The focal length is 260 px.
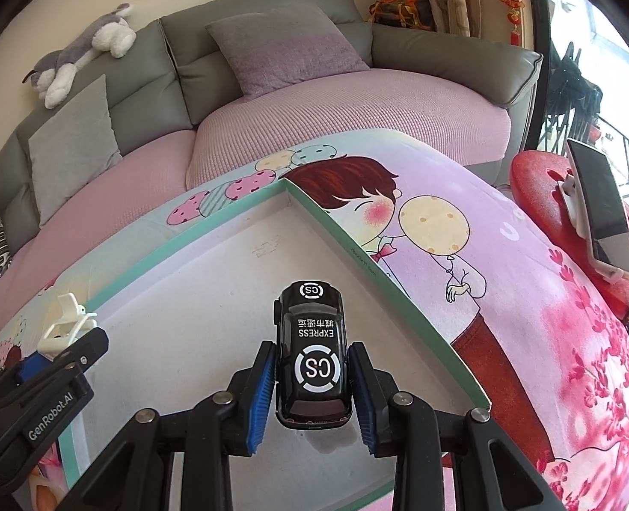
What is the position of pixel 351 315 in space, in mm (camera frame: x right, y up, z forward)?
(24, -38, 166)

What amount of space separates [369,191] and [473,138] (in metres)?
0.457

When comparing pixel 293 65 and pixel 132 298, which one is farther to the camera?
pixel 293 65

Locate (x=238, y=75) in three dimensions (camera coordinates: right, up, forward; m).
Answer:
(-0.218, 0.534, 0.620)

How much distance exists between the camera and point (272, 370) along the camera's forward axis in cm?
10.0

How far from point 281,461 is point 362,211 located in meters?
0.197

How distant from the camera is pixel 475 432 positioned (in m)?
0.055

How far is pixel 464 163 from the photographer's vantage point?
1.702 feet

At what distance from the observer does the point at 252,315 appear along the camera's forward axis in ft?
0.587

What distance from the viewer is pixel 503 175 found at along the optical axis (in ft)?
2.086

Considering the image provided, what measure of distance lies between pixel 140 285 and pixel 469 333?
0.272 metres

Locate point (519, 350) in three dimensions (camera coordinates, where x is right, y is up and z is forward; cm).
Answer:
(13.0, -5.6, 12.0)

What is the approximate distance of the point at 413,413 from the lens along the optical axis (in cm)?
6.6

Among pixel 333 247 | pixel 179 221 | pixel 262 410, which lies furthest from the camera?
pixel 179 221

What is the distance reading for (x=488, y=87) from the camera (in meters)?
0.476

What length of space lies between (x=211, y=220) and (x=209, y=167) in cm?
25.2

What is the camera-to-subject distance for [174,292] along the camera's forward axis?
0.676ft

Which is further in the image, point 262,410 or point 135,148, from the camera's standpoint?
point 135,148

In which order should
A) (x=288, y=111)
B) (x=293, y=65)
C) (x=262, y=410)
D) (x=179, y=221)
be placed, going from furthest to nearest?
(x=293, y=65), (x=288, y=111), (x=179, y=221), (x=262, y=410)

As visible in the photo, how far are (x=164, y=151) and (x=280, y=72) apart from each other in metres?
0.384

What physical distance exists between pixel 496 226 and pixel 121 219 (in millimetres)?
529

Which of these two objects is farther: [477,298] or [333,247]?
[333,247]

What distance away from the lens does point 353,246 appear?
171 mm
